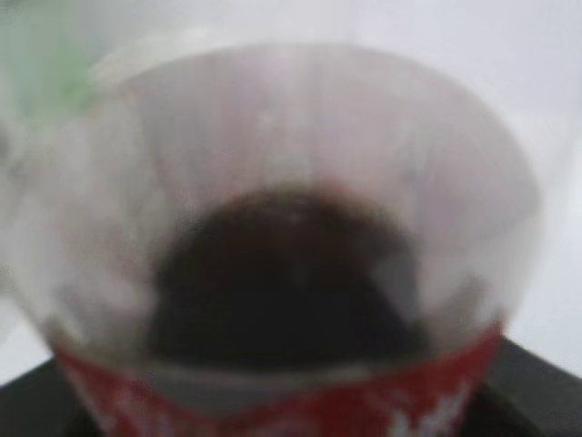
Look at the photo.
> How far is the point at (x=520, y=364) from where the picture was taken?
0.072 m.
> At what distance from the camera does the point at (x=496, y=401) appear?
0.061 m.
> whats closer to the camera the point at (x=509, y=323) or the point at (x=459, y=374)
The point at (x=459, y=374).
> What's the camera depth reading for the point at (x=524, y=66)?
0.336 m.
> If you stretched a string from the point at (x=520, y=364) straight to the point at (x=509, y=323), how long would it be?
0.153 m.
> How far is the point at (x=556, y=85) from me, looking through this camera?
0.330 m.
